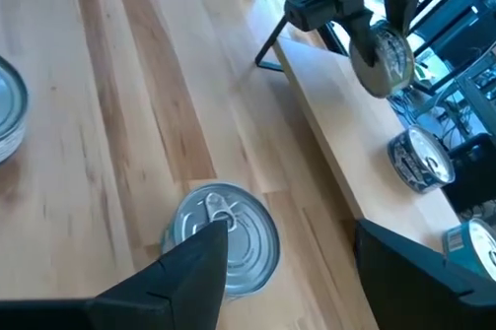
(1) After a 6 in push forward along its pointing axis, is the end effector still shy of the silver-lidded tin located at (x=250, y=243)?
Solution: no
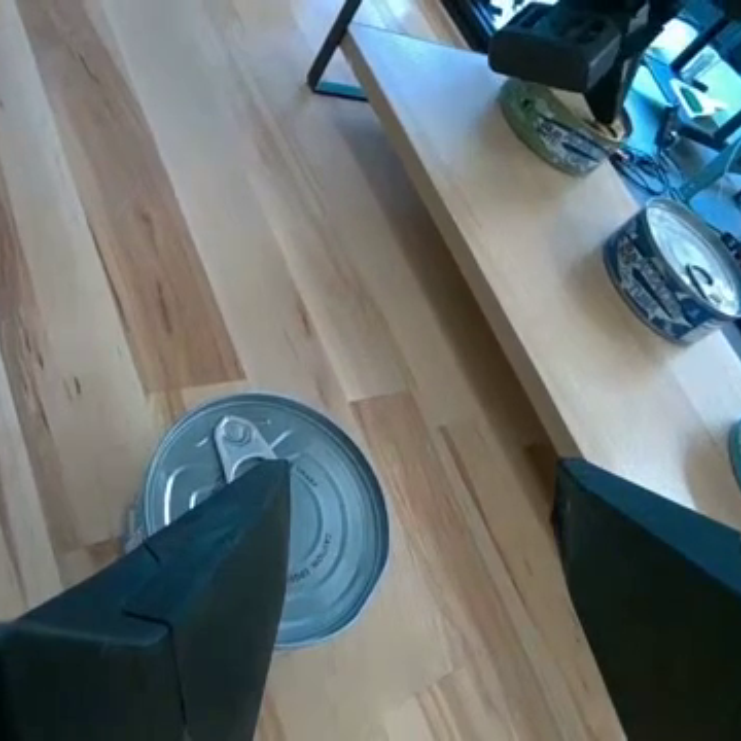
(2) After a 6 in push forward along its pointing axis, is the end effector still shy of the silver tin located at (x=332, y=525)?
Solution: no
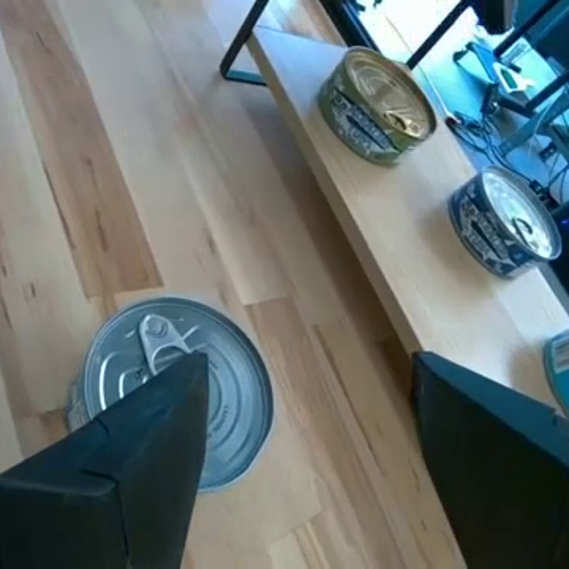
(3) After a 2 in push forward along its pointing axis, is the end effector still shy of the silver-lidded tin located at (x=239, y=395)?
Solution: yes
